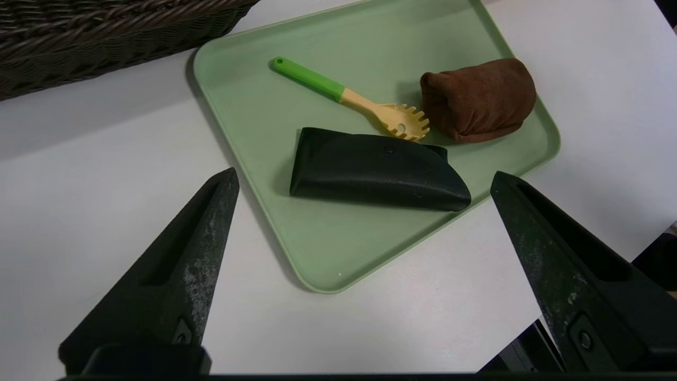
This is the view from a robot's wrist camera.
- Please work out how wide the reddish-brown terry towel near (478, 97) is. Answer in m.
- Probably around 0.081 meters.
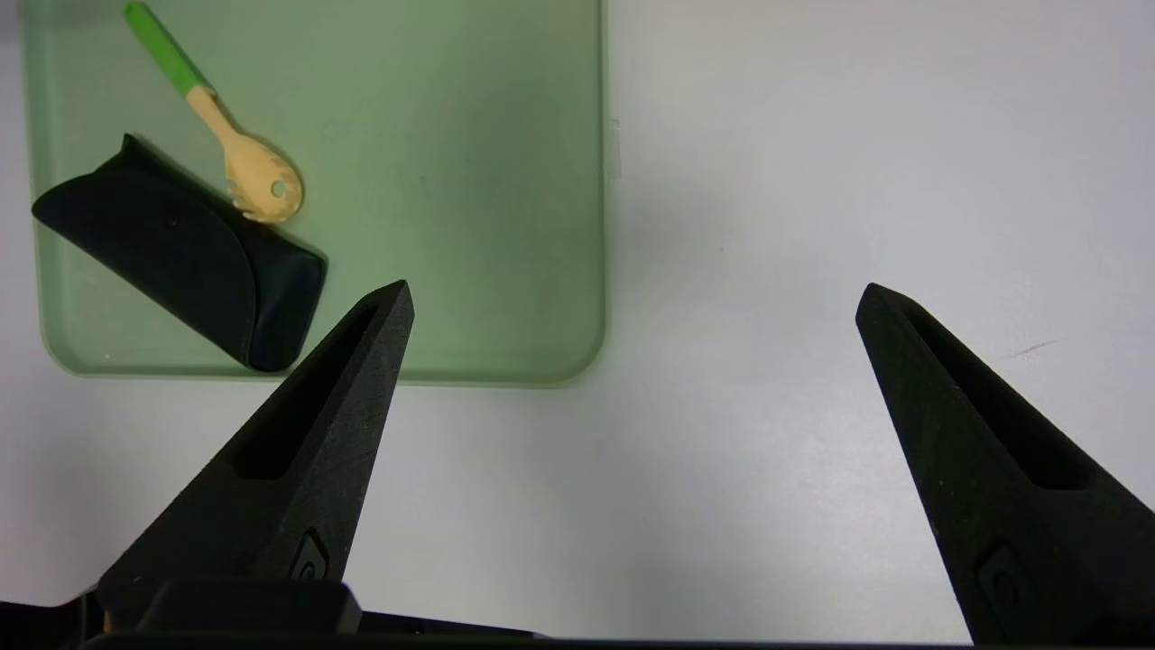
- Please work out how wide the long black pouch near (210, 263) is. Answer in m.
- Probably around 0.069 meters.
